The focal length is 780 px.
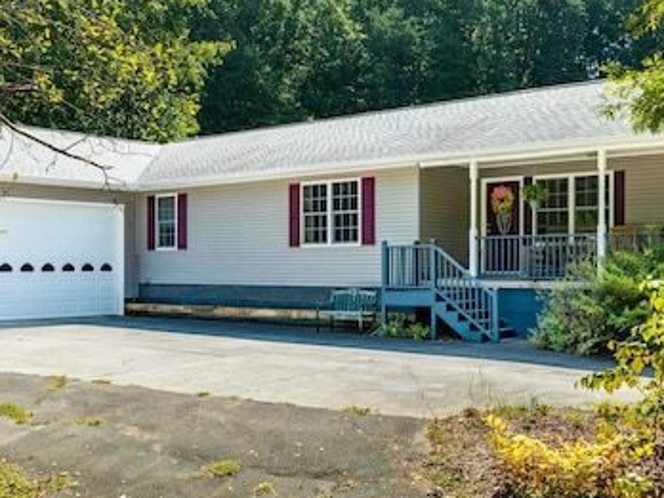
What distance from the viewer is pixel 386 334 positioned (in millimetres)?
14355

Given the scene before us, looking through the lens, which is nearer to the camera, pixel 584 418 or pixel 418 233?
pixel 584 418

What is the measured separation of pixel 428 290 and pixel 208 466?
885cm

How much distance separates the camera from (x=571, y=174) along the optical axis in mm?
14807

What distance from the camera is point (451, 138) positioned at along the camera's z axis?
1488 centimetres

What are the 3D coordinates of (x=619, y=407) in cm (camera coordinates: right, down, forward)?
(200, 110, 534)

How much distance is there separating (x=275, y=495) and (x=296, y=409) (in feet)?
7.40

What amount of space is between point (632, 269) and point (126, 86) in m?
8.90

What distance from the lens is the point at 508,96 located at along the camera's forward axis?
1774 centimetres

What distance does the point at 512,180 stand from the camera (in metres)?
15.7

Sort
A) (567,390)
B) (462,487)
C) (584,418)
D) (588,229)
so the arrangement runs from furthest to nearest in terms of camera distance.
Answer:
(588,229) > (567,390) > (584,418) > (462,487)

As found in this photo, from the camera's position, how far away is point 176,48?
478 cm

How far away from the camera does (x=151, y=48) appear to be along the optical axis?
4.65 meters

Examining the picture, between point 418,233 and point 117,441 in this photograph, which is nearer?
point 117,441

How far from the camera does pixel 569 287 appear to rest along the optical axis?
39.1 feet

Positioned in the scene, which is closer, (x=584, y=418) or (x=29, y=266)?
(x=584, y=418)

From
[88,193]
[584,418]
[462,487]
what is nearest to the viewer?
[462,487]

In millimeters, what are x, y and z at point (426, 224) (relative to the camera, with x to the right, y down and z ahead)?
(1878, -485, 15461)

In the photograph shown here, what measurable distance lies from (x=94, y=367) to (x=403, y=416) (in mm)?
4919

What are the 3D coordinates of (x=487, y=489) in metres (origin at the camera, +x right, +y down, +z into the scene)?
(1.00, 1.54, 4.92)

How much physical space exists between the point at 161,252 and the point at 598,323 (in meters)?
11.6

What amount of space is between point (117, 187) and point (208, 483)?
45.8ft

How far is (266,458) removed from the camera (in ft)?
19.1
